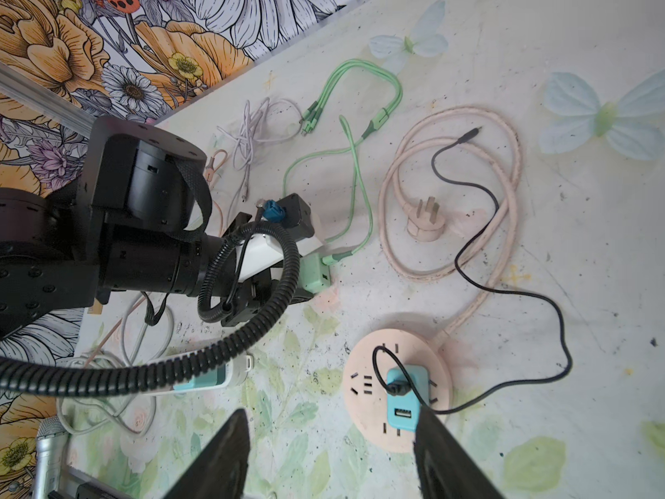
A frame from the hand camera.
[request] Depth reading at point x=443, y=287? Measure in cm. Round it.
[reply] 28
[request] How far is point x=251, y=121 from where the picture was taken? Measure in cm. Round it.
[reply] 51
[request] Roughly how far is point x=232, y=456 from point x=311, y=366 in the actual scene? Measure in cm. Round it.
[reply] 27
